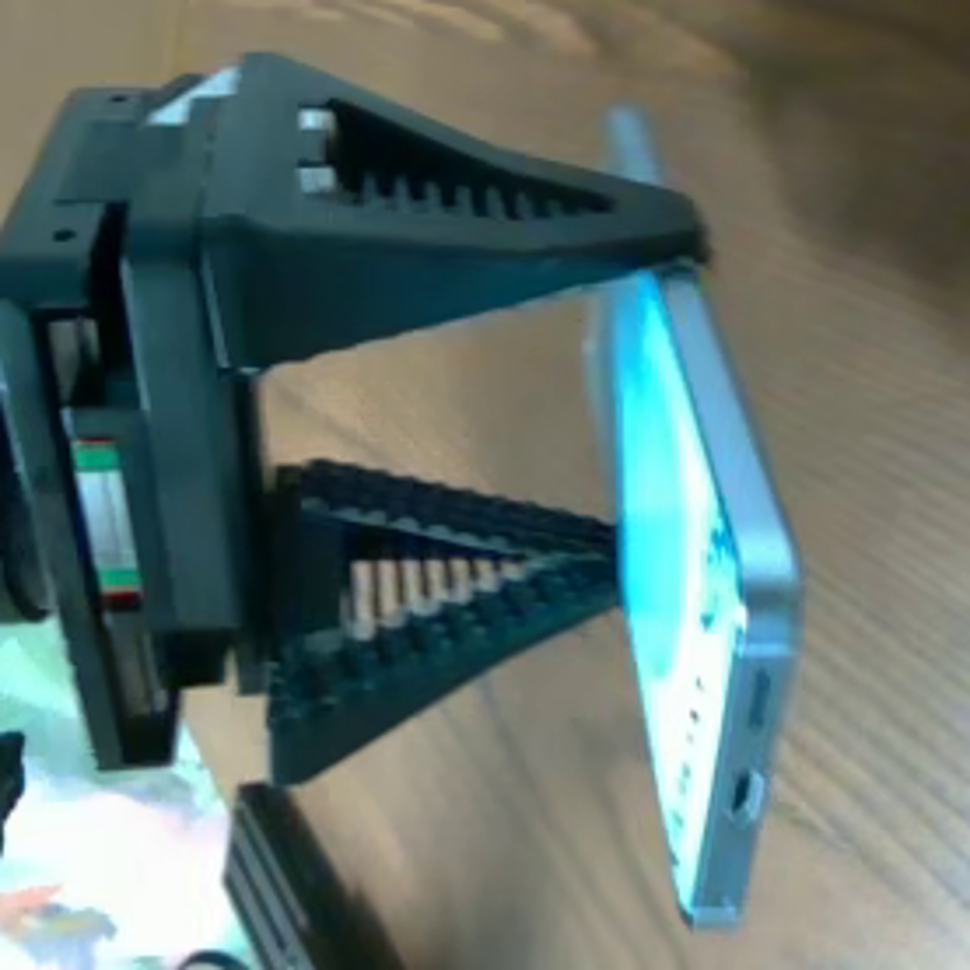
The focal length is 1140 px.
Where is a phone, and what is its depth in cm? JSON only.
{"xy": [709, 562], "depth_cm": 13.5}
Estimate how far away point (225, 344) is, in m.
0.143
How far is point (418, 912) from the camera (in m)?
0.451
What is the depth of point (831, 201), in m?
0.290
